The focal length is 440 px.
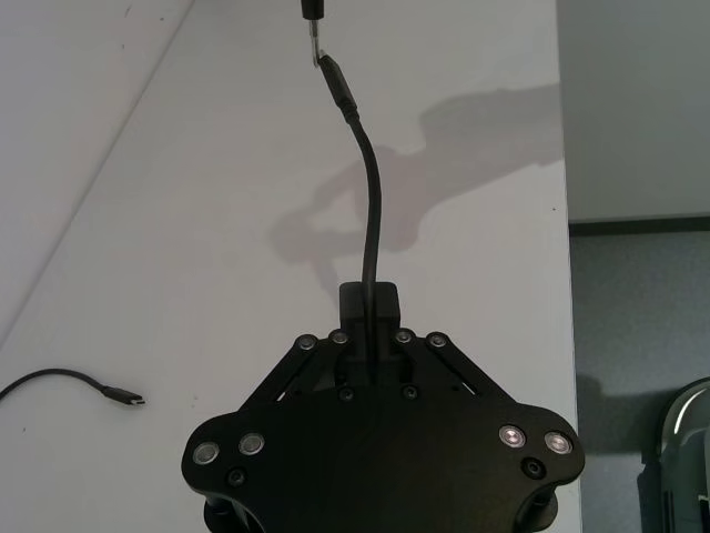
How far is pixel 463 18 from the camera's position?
0.406m

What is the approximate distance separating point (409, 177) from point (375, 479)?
10.25 inches

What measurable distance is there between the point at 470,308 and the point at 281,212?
0.185 meters

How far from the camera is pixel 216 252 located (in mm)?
375

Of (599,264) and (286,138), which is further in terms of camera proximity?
(599,264)

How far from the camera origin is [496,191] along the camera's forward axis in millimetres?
297

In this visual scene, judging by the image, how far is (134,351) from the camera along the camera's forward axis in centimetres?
35.2

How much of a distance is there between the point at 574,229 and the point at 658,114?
411mm

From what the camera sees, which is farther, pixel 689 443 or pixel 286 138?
pixel 689 443

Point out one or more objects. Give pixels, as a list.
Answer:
- cable (371,199)

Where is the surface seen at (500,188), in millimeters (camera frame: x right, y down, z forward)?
(100, -55, 297)

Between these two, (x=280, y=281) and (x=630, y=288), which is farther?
(x=630, y=288)

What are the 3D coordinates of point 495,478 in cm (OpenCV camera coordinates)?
(3.2, 4.8, 9.9)

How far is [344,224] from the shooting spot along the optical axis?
1.126 ft

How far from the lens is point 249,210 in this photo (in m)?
0.387

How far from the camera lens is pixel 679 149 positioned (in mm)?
874

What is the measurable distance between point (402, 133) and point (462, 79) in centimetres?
7.2

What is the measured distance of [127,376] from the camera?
0.342 meters
